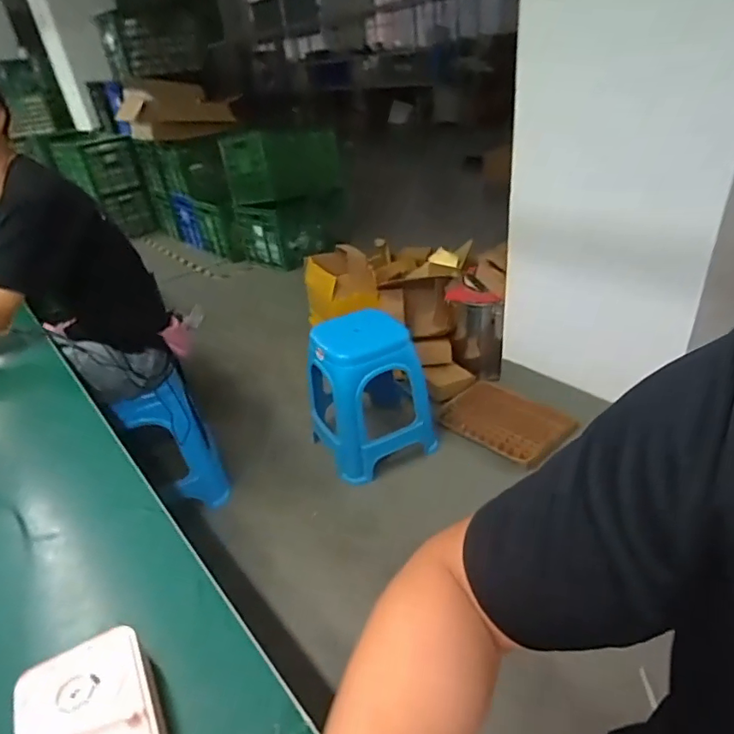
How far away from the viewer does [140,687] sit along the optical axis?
407 millimetres

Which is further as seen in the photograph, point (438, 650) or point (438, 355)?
point (438, 355)

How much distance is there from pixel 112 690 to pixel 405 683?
27.9cm

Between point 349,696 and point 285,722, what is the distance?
0.196 meters

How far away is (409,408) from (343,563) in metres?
0.796

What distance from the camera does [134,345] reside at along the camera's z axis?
4.424ft

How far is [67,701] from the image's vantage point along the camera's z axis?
0.402 metres

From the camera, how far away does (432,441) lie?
1.725m

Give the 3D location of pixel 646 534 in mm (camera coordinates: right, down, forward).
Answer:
(132, 79, 235)

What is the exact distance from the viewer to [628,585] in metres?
0.244

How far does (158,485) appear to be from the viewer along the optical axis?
1.519 m

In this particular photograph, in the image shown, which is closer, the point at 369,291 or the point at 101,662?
the point at 101,662

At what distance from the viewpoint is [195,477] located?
1567 millimetres

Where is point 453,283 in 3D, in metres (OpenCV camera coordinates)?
(0.352, -0.333, 2.069)

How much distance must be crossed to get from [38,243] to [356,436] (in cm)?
96.9

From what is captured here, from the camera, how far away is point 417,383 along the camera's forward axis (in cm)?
165.0

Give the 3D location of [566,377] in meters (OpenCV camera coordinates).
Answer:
(0.727, 0.038, 1.840)

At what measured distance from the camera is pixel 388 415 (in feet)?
6.674

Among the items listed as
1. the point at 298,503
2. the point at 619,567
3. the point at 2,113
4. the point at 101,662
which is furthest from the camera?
the point at 298,503

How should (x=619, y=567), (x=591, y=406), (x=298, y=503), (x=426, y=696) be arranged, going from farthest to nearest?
1. (x=591, y=406)
2. (x=298, y=503)
3. (x=426, y=696)
4. (x=619, y=567)

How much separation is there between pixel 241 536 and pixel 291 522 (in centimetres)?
15.0

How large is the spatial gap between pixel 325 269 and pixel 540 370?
3.287 feet
